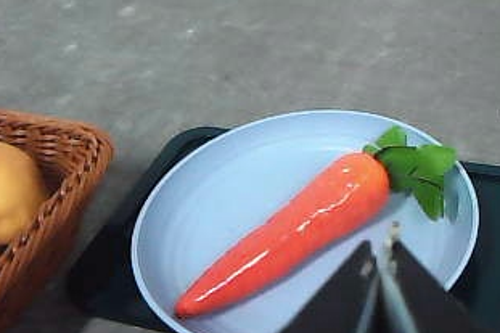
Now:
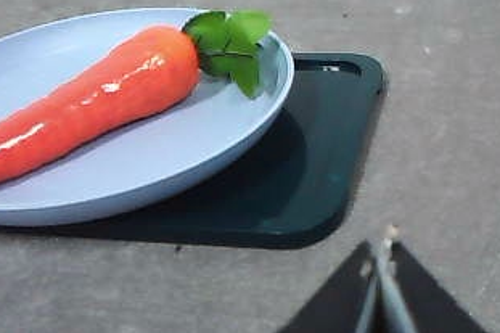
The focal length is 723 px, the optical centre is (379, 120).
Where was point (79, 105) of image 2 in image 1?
[294, 233]
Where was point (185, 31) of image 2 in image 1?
[378, 158]
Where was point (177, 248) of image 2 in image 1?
out of view
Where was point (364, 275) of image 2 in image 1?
on the gripper
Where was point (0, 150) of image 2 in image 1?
[234, 278]
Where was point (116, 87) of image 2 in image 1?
[324, 216]
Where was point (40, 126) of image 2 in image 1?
[264, 254]
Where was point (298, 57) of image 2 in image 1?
[468, 169]
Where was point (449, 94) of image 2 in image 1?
out of view
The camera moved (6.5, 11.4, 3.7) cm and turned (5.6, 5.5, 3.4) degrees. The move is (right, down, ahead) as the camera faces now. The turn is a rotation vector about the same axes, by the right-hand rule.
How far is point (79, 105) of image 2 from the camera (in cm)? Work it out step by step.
Match in image 1: (294, 233)
Lens distortion: small
Corrected for the turn = (294, 233) rotated by (-5.6, -5.5, -3.4) degrees = (229, 316)
Disparity in y = 316 - 105 = 211 px
Pixels from centre = 316 - 120 = 196 px
Depth = (focal length * move down - pixels from centre * move ahead) / disparity = (723 * 11.4 - 196 * 3.7) / 211 = (8242.2 - 725.2) / 211 = 7517 / 211 = 35.6 cm
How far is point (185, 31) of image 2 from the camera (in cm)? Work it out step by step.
Match in image 1: (378, 158)
Lens distortion: small
Corrected for the turn = (378, 158) rotated by (-5.6, -5.5, -3.4) degrees = (312, 232)
Disparity in y = 232 - 31 = 201 px
Pixels from centre = 232 - 120 = 112 px
Depth = (focal length * move down - pixels from centre * move ahead) / disparity = (723 * 11.4 - 112 * 3.7) / 201 = (8242.2 - 414.4) / 201 = 7827.8 / 201 = 38.9 cm
